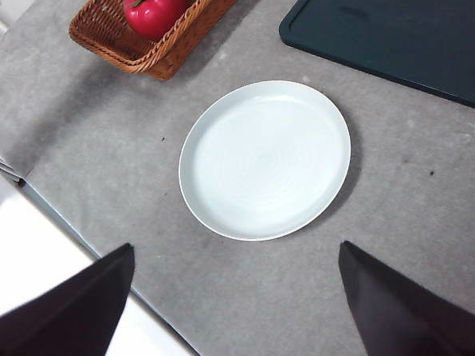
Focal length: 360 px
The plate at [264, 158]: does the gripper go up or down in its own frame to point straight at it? down
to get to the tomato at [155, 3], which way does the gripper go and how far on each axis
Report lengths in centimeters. 10.8 centimeters left / 10.2 centimeters up / 42.1 centimeters forward
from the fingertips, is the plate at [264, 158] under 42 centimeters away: yes
